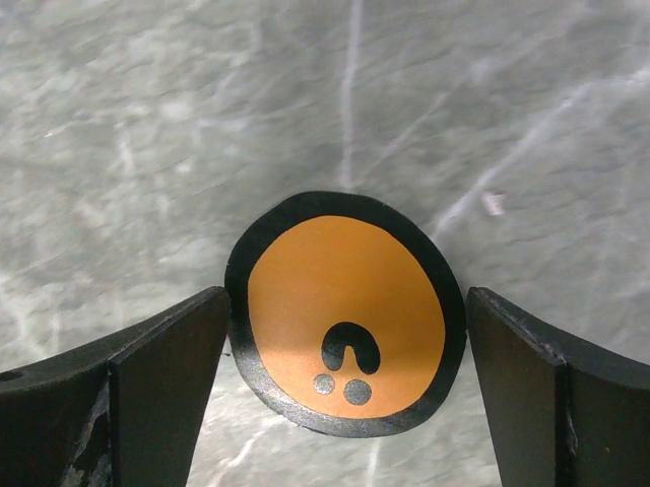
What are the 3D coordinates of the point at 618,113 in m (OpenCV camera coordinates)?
(0.096, -0.043, 0.134)

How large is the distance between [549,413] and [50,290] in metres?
0.165

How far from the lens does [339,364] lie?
0.154 metres

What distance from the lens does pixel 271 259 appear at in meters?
0.151

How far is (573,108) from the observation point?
13.6 centimetres

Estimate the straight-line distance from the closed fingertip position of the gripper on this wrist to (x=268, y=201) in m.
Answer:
0.042

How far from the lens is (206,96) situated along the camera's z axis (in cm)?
14.9

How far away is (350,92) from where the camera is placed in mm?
143

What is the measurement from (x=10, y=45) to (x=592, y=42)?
189 mm

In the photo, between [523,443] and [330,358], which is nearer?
[523,443]

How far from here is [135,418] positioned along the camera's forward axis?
0.309ft

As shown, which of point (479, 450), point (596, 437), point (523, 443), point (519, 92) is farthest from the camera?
point (479, 450)

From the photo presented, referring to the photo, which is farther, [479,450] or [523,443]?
[479,450]

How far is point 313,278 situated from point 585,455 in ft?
0.319

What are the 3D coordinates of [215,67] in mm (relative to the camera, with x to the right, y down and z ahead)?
(-35, -58, 147)

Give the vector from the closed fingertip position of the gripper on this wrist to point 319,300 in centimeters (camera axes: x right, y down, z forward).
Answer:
(-0.9, 0.1, 0.2)

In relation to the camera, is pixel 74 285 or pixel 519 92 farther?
pixel 74 285

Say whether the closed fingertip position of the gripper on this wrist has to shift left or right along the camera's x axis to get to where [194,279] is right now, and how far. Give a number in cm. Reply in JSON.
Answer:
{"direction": "left", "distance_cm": 5.3}

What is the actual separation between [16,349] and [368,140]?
0.149 metres

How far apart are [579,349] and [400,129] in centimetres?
8.7

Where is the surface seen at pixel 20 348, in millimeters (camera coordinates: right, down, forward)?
(-111, 38, 171)

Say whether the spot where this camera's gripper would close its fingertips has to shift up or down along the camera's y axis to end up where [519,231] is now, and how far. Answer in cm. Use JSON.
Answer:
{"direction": "up", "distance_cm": 2.2}

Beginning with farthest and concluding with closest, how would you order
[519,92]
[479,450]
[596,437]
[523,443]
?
[479,450], [519,92], [523,443], [596,437]

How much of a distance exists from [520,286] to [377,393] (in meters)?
0.062

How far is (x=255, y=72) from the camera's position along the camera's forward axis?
14.6 cm

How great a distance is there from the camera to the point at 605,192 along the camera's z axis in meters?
0.138

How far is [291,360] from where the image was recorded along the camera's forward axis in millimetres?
156
